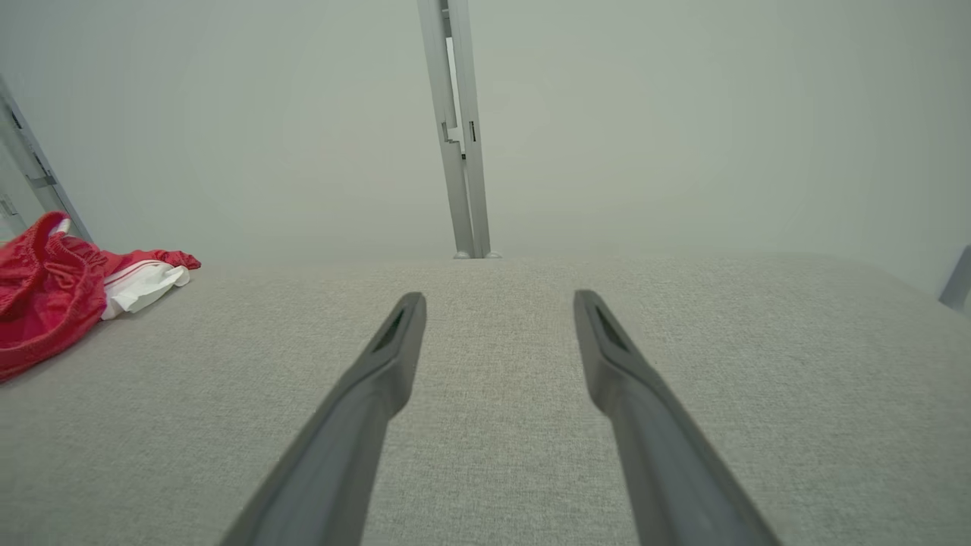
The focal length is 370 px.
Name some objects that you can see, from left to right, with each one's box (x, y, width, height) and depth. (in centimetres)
gray metal post: [417, 0, 65, 259]; 73.9 cm
gray metal post: [448, 0, 51, 257]; 73.4 cm

